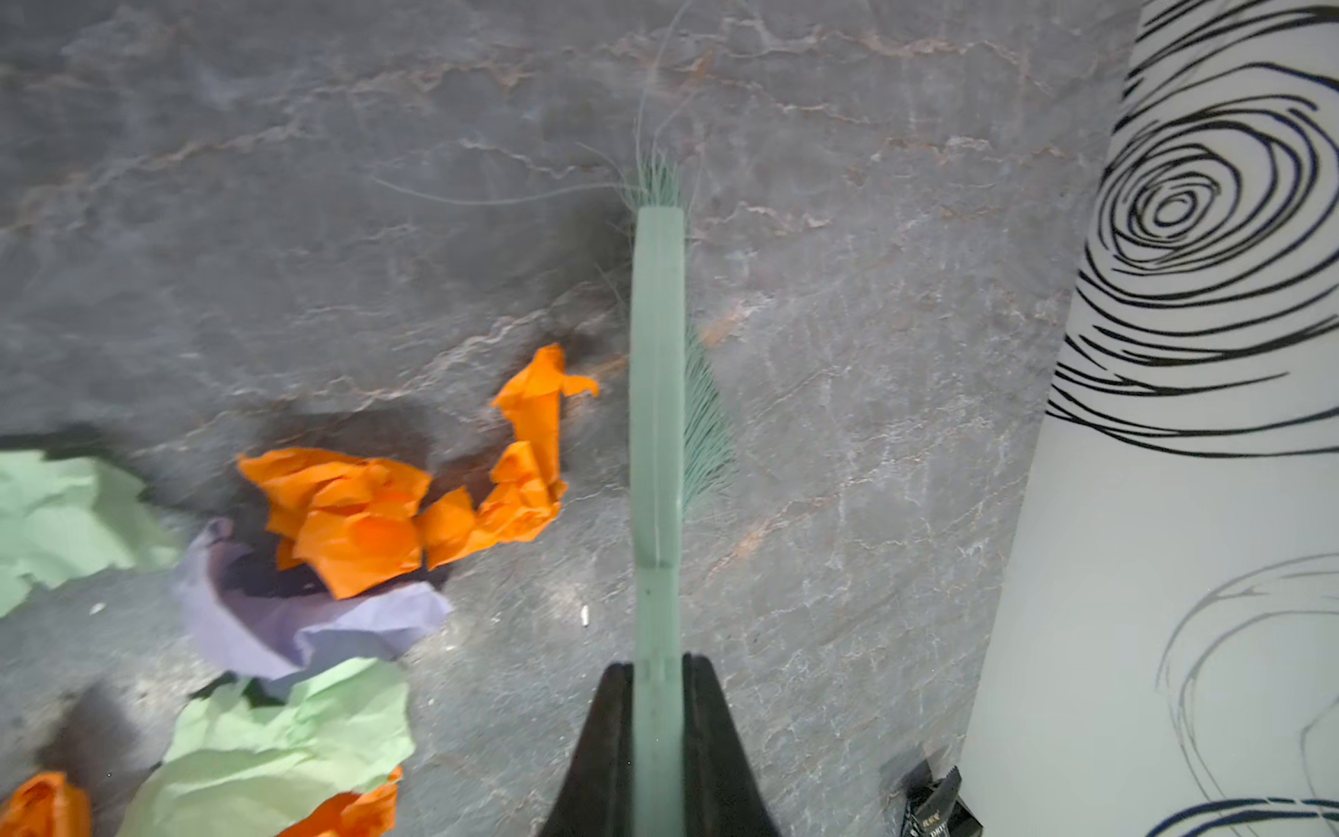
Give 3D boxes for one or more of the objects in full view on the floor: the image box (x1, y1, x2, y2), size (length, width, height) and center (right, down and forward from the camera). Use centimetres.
crumpled purple paper: [174, 518, 451, 681], [6.8, 3.4, 2.6], [-10.4, 5.3, 13.6] cm
crumpled orange paper: [239, 344, 599, 598], [9.9, 4.9, 2.4], [-7.0, 1.6, 14.6] cm

